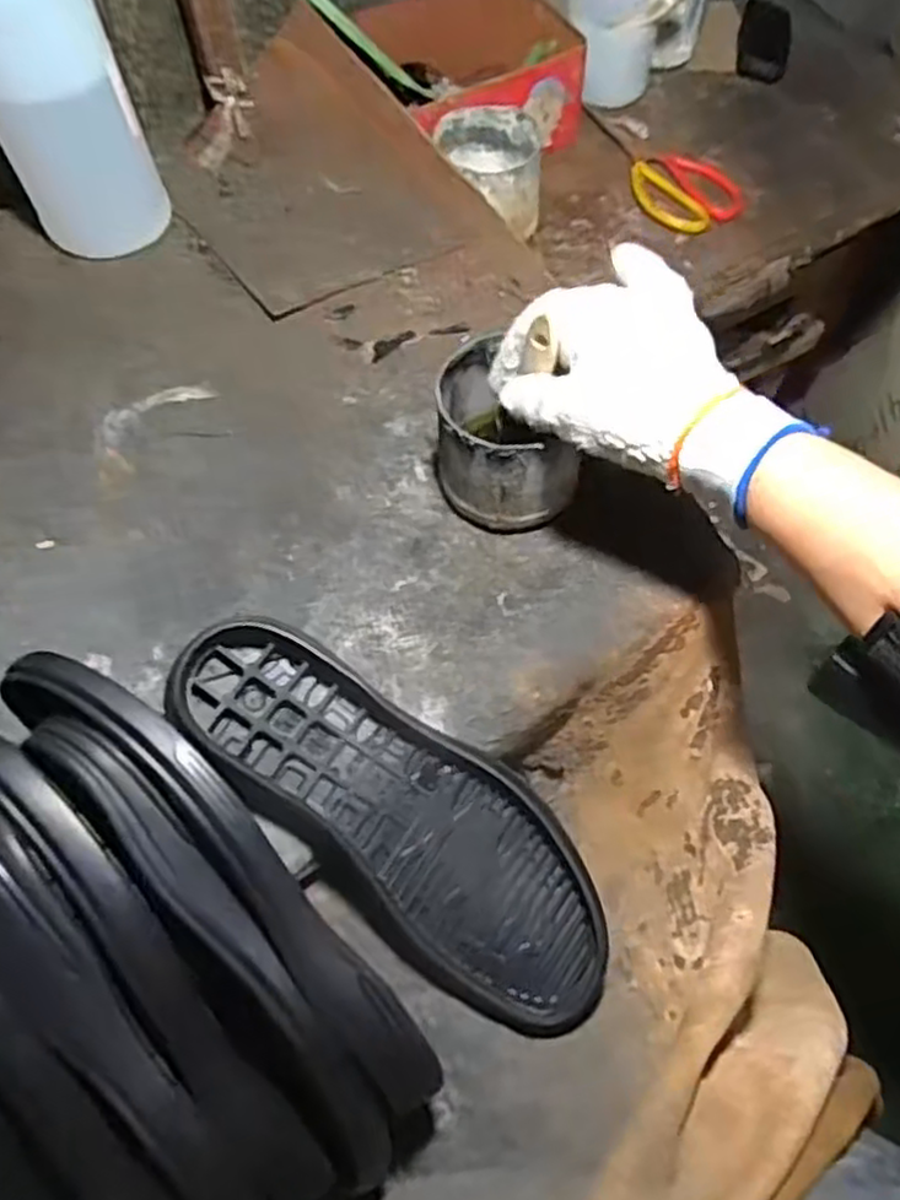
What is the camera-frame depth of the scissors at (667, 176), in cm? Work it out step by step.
Opposite edges: (585, 114), (738, 185)
Physical span across the line of sight ≈ 15.9 cm
Span in the image = √((738 - 585)² + (185 - 114)²) = 169 px
Focal length ≈ 830 px
Distance from the camera = focal length × physical span / span in the image = 830 × 15.9 / 169 = 78.1 cm
